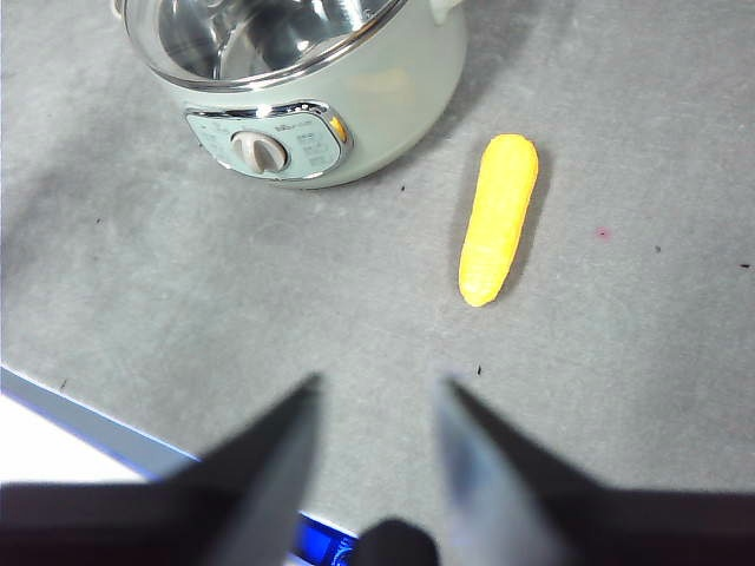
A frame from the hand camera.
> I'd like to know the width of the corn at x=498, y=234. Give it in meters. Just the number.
0.039
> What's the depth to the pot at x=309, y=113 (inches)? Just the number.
13.8
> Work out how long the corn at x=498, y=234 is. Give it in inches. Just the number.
5.1
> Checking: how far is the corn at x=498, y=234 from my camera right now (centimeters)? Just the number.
36.9
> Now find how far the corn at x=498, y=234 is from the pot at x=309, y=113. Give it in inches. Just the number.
5.9
